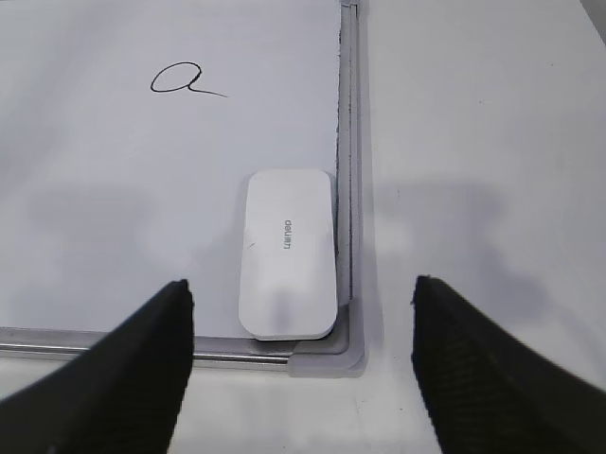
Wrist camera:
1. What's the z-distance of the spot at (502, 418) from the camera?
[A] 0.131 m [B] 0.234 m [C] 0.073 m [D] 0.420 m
C
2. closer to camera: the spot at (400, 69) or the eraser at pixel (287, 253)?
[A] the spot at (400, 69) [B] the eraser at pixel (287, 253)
B
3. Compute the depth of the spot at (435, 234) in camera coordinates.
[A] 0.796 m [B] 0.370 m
B
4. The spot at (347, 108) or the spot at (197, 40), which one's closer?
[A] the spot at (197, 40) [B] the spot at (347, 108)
B
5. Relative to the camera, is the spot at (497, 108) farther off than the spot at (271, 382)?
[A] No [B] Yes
B
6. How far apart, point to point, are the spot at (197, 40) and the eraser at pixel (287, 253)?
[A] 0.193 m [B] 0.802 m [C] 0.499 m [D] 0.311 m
D
